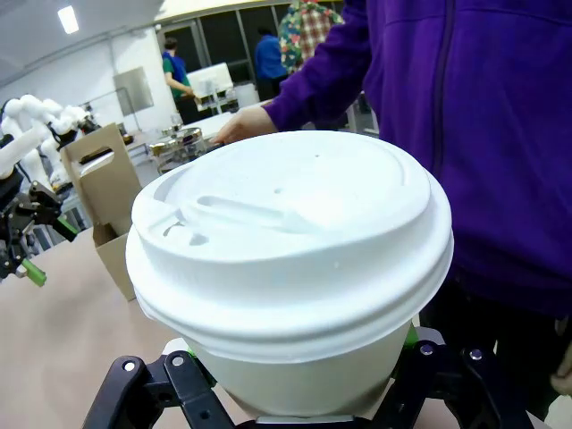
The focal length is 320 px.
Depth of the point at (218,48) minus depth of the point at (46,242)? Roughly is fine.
3.6 m
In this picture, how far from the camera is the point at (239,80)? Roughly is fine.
6.0 m
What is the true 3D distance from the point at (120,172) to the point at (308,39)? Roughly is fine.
2.1 m
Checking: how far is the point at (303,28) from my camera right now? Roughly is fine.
2.0 m
